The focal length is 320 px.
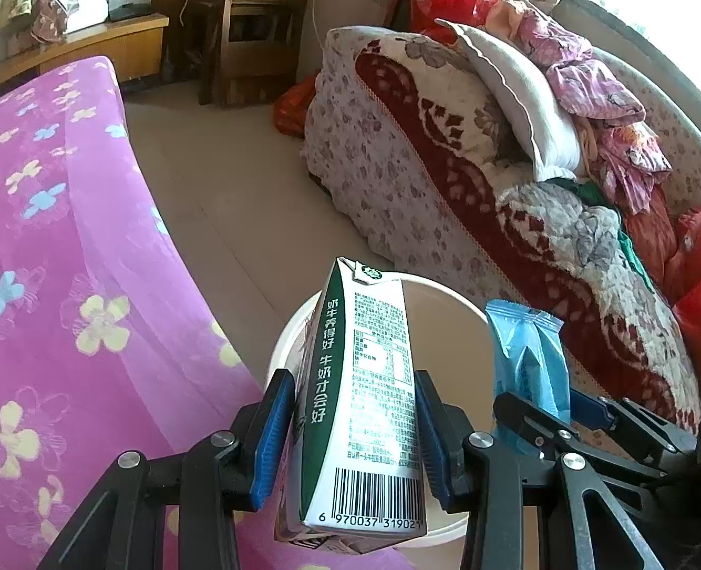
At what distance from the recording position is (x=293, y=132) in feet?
3.566

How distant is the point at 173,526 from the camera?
9.7 cm

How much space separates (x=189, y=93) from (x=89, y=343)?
1505 mm

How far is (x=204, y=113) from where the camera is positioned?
108.5 centimetres

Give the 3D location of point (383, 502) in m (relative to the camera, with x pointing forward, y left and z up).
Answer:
(0.072, -0.009, -0.058)

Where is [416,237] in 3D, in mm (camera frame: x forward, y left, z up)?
(684, -143, 102)

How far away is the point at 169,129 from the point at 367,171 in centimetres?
81.9

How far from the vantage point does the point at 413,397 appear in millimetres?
101

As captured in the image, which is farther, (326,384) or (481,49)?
(481,49)

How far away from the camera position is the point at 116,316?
5.67 inches

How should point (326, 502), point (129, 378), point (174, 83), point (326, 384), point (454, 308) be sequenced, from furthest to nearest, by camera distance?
point (174, 83) > point (454, 308) > point (129, 378) > point (326, 384) > point (326, 502)

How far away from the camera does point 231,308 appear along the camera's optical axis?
66.5 cm

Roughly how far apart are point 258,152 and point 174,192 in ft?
1.083

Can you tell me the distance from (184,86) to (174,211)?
36.94 inches

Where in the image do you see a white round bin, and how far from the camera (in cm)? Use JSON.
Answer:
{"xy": [455, 301], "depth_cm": 34.2}

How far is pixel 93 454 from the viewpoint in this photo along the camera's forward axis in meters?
0.100

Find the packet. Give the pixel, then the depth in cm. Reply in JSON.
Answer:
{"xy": [529, 358], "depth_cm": 15.7}

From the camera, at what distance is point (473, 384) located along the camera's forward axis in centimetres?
36.1

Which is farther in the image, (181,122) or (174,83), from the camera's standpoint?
(174,83)

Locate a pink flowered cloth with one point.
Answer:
(30, 274)
